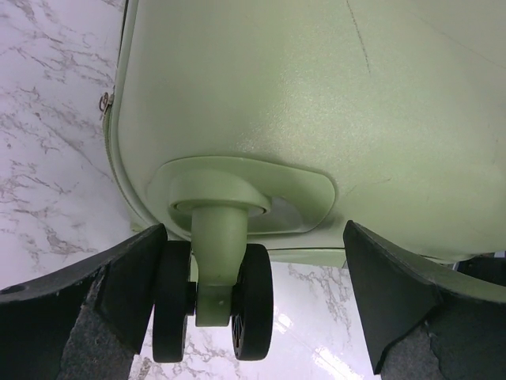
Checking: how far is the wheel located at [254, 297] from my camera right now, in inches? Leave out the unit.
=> 4.7
